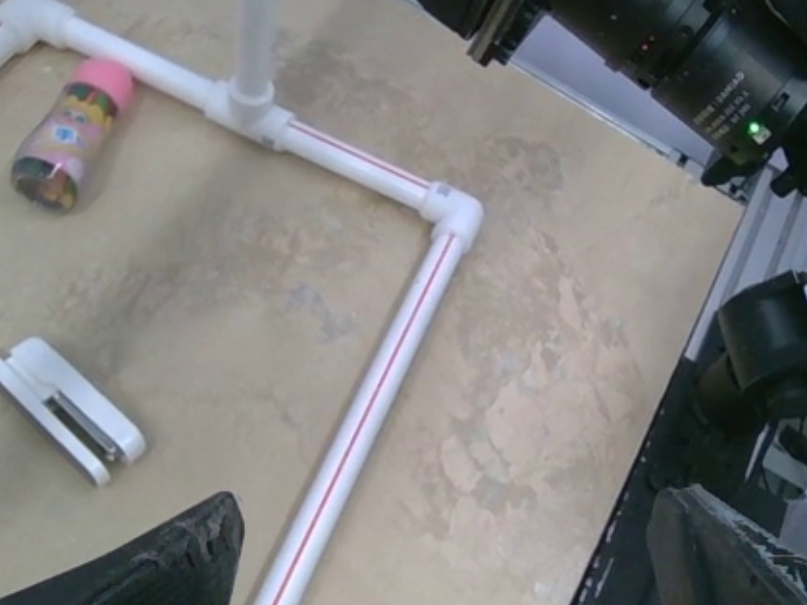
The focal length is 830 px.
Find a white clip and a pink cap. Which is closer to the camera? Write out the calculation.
White clip: at (47, 388), depth ≈ 50.8 cm
Pink cap: at (99, 74), depth ≈ 61.4 cm
Depths: 50.8 < 61.4
Closer: white clip
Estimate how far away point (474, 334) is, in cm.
65.0
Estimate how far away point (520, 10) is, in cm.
31.5
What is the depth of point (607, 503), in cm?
61.6
